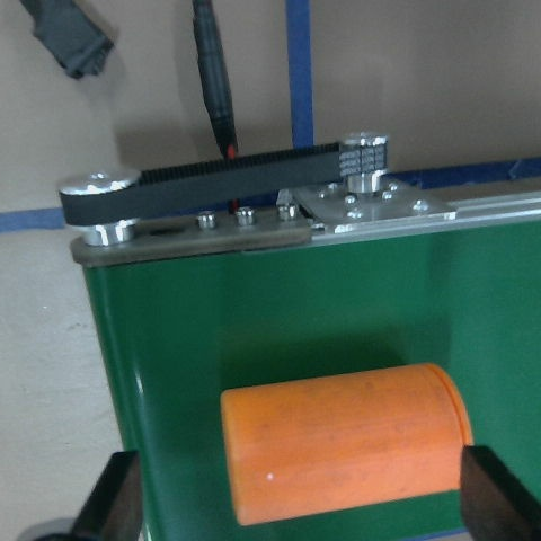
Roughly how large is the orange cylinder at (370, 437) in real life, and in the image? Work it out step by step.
Physical size ≈ 8.4 cm
Endpoints: (227, 458), (469, 424)
Size in pixels = sqrt((469 - 227)^2 + (458 - 424)^2) = 244 px
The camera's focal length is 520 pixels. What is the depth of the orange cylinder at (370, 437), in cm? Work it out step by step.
Depth = focal length * physical size / size in pixels = 520 * 8.4 / 244 = 17.9 cm
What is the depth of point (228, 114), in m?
0.223
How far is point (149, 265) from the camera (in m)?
0.175
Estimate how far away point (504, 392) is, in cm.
22.1
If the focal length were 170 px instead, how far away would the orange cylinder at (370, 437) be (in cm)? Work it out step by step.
Depth = focal length * physical size / size in pixels = 170 * 8.4 / 244 = 5.9 cm
